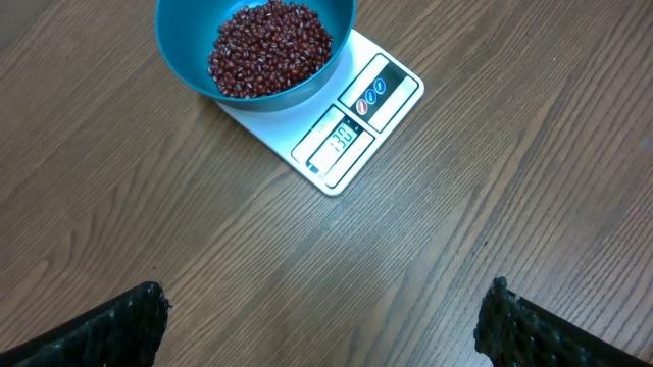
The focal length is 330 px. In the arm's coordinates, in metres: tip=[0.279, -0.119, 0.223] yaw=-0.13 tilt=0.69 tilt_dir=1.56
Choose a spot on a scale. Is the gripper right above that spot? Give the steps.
Scale: pixel (352, 126)
Where the gripper would land: (347, 273)
Offset right in the image ≈ 0.005 m
Offset up in the image ≈ 0.142 m
Image right, in the arm's axes = (cos(yaw), sin(yaw)) = (cos(-0.13), sin(-0.13)) = (0.992, -0.130)
Image up, in the arm's axes = (-sin(yaw), cos(yaw)) = (0.130, 0.992)
Move = offset right × image right + offset up × image up = 0.005 × (0.992, -0.130) + 0.142 × (0.130, 0.992) = (0.023, 0.140) m
Goal = tip + move = (0.279, -0.119) + (0.023, 0.140) = (0.302, 0.021) m
Distance to move = √(0.023² + 0.140²) = 0.142 m
Lined up (within 0.02 m)? 0.142 ≥ 0.02, so no
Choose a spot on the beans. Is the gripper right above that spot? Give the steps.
Beans: pixel (270, 46)
Where the gripper would land: (347, 273)
Offset right in the image ≈ -0.070 m
Offset up in the image ≈ 0.207 m
Image right, in the arm's axes = (cos(yaw), sin(yaw)) = (cos(-0.13), sin(-0.13)) = (0.992, -0.130)
Image up, in the arm's axes = (-sin(yaw), cos(yaw)) = (0.130, 0.992)
Move = offset right × image right + offset up × image up = -0.070 × (0.992, -0.130) + 0.207 × (0.130, 0.992) = (-0.043, 0.214) m
Goal = tip + move = (0.279, -0.119) + (-0.043, 0.214) = (0.236, 0.095) m
Distance to move = √((-0.043)² + 0.214²) = 0.218 m
Lined up (within 0.02 m)? 0.218 ≥ 0.02, so no
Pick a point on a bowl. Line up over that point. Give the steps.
Bowl: pixel (179, 46)
Where the gripper would land: (347, 273)
Offset right in the image ≈ -0.144 m
Offset up in the image ≈ 0.192 m
Image right, in the arm's axes = (cos(yaw), sin(yaw)) = (cos(-0.13), sin(-0.13)) = (0.992, -0.130)
Image up, in the arm's axes = (-sin(yaw), cos(yaw)) = (0.130, 0.992)
Move = offset right × image right + offset up × image up = -0.144 × (0.992, -0.130) + 0.192 × (0.130, 0.992) = (-0.118, 0.209) m
Goal = tip + move = (0.279, -0.119) + (-0.118, 0.209) = (0.161, 0.090) m
Distance to move = √((-0.118)² + 0.209²) = 0.240 m
Lined up already (within 0.02 m)? 0.240 ≥ 0.02, so no
